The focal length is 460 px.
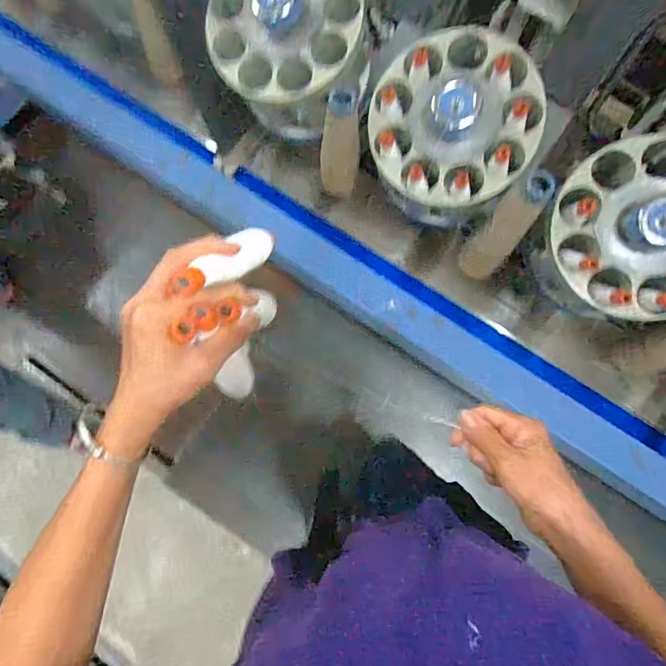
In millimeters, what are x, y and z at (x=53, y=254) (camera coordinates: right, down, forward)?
(-988, -277, 1627)

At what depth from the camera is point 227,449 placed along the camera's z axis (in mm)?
1445

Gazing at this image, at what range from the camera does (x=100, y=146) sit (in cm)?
153.2

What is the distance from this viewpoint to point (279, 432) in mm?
1493

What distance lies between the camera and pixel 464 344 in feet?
4.336

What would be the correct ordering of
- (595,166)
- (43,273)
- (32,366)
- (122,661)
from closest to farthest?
(595,166)
(122,661)
(32,366)
(43,273)

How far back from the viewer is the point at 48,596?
0.319m

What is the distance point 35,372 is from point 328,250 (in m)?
0.950

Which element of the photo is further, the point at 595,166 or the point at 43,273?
the point at 43,273

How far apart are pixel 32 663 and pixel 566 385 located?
1.297 meters

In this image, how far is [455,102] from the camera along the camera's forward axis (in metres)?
0.633

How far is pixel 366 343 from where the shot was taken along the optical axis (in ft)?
4.899

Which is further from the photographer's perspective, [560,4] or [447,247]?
[447,247]

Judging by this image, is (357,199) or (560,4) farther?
(357,199)

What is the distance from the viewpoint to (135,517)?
4.284 feet

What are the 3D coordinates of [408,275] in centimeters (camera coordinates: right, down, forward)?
(23.0, -17.7, 141.0)

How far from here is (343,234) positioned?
1.420 metres

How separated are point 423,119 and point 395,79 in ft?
0.228

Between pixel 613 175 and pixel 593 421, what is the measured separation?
0.794 m

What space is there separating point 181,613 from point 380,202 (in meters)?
1.268

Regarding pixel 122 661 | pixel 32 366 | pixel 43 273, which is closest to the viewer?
pixel 122 661

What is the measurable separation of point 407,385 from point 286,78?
0.970 meters

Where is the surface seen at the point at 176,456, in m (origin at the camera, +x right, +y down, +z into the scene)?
(-0.464, 0.364, 1.361)
